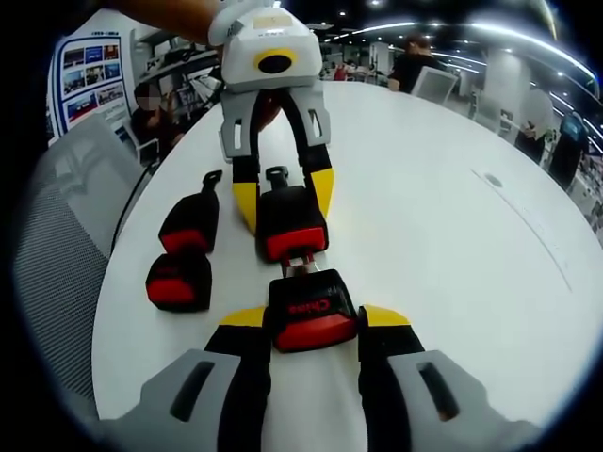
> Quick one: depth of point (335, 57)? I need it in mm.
The camera is separated from point (335, 57) by 3952 mm.
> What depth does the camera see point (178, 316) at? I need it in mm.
Relative to the camera, point (178, 316) sits at a depth of 118 mm.
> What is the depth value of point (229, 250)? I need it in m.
From the viewpoint of this photo, point (229, 250) is 0.167 m away.
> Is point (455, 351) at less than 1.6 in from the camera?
No.
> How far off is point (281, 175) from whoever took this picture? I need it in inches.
Point (281, 175) lies at roughly 9.2 in from the camera.
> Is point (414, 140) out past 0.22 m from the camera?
Yes.
